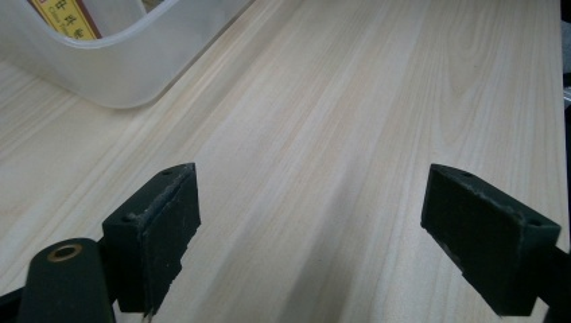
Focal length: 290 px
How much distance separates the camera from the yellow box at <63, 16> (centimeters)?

about 13.1 centimetres

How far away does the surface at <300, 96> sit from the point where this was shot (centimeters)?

about 17.6 centimetres

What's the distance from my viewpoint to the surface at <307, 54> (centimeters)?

about 19.5 centimetres

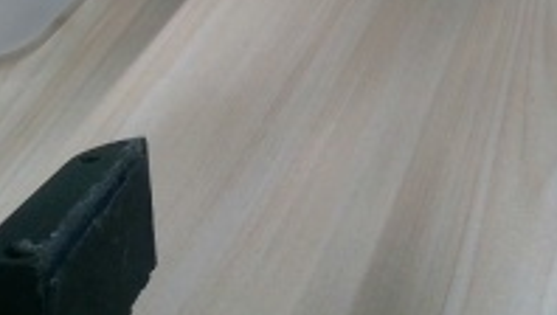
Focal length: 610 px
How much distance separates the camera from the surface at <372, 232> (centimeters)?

about 16.9 centimetres

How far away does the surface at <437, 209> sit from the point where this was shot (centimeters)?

about 17.2 centimetres

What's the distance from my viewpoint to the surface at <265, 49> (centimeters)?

about 20.3 centimetres

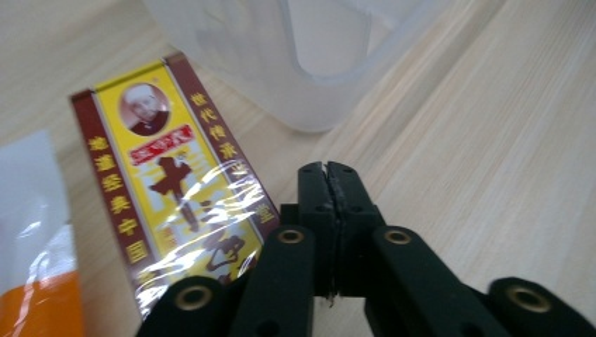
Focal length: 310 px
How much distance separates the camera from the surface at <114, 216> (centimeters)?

about 12.3 centimetres

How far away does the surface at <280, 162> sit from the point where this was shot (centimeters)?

about 15.8 centimetres

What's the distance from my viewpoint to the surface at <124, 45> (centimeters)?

about 19.5 centimetres

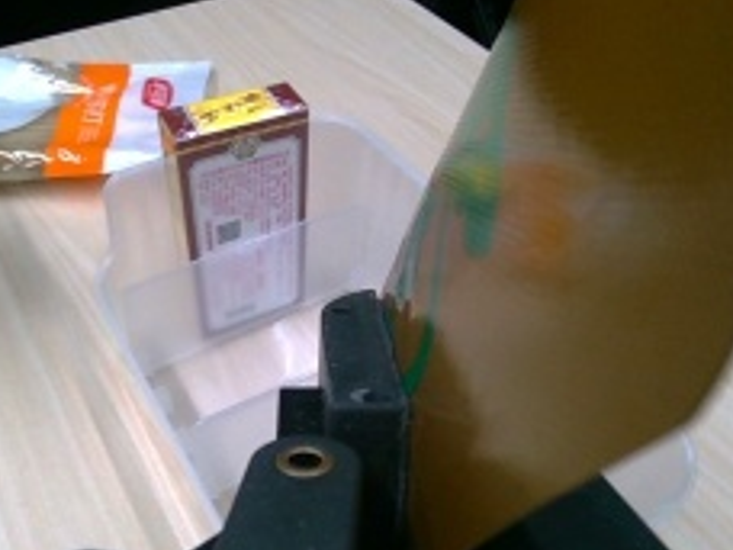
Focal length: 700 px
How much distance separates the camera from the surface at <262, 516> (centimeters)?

about 6.2 centimetres

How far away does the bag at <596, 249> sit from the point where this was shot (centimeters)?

about 5.3 centimetres

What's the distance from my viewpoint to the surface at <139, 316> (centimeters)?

about 31.2 centimetres

